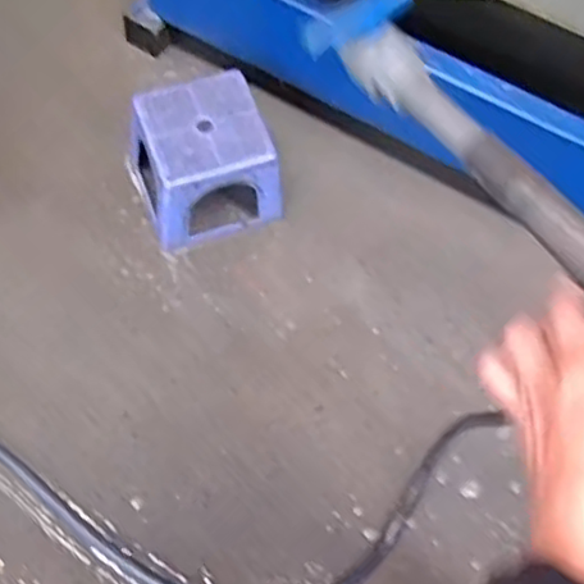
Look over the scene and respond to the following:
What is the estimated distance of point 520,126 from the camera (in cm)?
139.4

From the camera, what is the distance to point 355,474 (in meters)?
1.397

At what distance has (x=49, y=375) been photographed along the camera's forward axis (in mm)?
1414

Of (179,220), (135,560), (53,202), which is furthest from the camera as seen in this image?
(53,202)

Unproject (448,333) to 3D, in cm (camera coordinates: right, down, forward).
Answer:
(29.5, 7.8, 153.1)

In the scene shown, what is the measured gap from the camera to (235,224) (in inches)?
60.89

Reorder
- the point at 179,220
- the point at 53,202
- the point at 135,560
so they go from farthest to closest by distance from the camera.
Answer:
1. the point at 53,202
2. the point at 179,220
3. the point at 135,560

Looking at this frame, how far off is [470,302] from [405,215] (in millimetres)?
218

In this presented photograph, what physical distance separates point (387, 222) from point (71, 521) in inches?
32.29

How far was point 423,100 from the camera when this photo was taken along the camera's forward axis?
50.8cm

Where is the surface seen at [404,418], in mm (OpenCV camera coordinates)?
(200, 226, 1450)

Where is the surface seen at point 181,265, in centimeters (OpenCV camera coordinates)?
(-21.3, -5.1, 152.1)

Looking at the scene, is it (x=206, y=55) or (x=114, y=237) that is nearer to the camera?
(x=114, y=237)

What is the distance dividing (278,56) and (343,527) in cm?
90.2

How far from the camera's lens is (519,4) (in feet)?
4.137

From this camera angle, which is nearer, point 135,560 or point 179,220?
point 135,560

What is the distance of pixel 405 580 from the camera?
1328 millimetres

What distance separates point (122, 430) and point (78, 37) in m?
0.951

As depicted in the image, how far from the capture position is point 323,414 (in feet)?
4.719

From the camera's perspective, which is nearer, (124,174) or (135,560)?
(135,560)

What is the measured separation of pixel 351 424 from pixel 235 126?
575 millimetres

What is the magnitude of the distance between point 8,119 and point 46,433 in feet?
2.342

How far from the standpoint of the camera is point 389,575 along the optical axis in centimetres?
133.0
